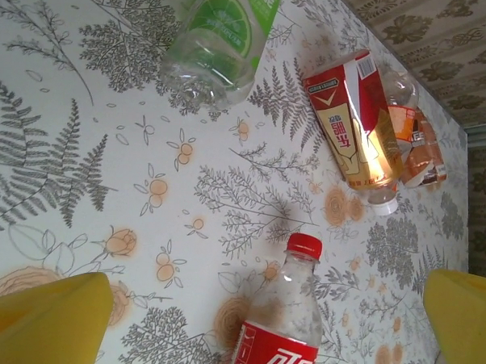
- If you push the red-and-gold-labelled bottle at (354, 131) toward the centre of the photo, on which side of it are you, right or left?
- Right.
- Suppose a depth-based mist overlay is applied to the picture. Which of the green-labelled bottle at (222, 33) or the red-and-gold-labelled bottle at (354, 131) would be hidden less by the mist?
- The green-labelled bottle.
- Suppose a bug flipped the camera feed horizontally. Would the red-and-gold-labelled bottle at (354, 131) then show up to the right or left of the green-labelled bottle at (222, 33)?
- Left.
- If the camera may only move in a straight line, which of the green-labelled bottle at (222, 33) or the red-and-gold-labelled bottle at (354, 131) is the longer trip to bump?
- The red-and-gold-labelled bottle.
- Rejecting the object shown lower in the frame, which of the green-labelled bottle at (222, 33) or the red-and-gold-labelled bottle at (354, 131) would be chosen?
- The green-labelled bottle.
